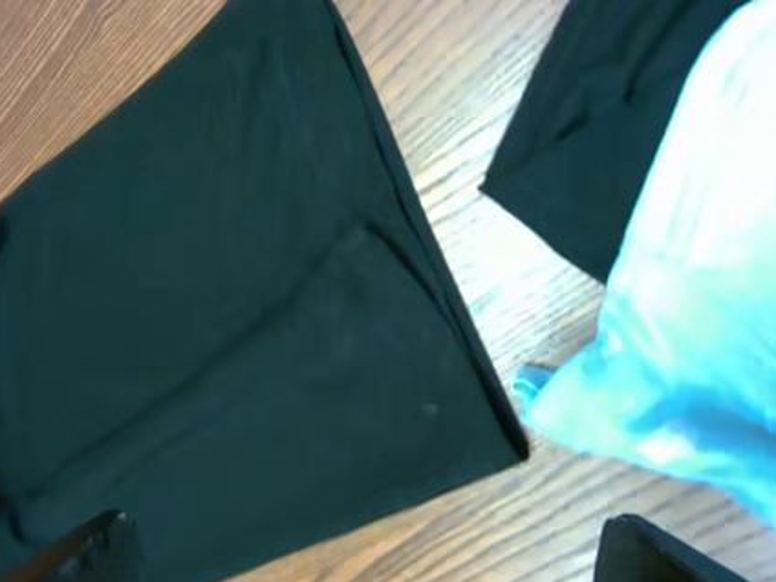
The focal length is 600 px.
Would moving right or moving left take the gripper away from the black fabric seen at (193, 359)?
a. right
b. left
Answer: a
Would the fingertips end up beyond the black fabric seen at (193, 359) if the gripper moved forward exactly 500 mm?
a. No
b. Yes
Answer: b
